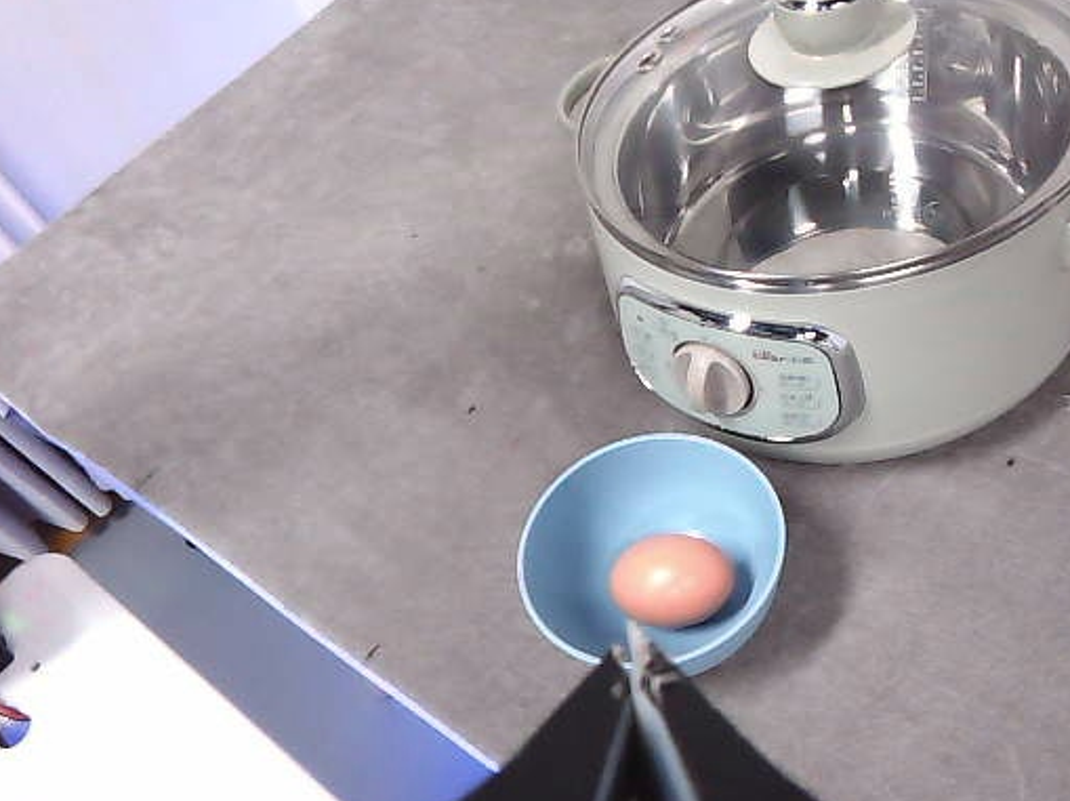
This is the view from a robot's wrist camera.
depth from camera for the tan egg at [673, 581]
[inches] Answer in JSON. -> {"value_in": 16.6}
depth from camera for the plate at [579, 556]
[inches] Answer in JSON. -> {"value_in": 17.7}
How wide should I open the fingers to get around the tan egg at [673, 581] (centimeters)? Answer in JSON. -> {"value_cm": 4.2}
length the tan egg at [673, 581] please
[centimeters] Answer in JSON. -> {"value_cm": 5.9}
